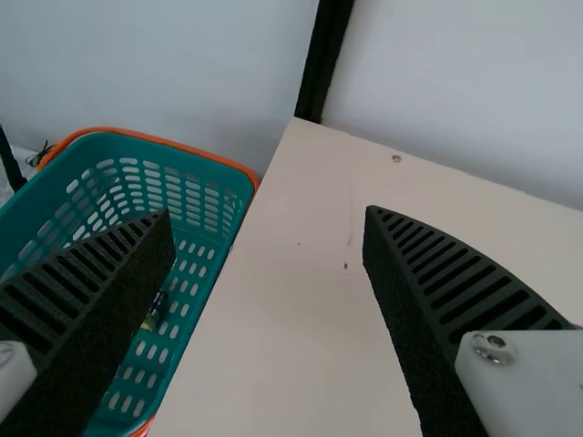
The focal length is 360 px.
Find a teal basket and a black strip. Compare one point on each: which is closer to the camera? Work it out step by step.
Teal basket: at (110, 177), depth ~ 55.4 cm
Black strip: at (332, 15), depth ~ 42.5 cm
Compare the depths: 42.5 < 55.4
Closer to the camera: black strip
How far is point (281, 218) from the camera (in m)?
0.427
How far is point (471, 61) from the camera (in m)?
0.465
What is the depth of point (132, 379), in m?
0.502
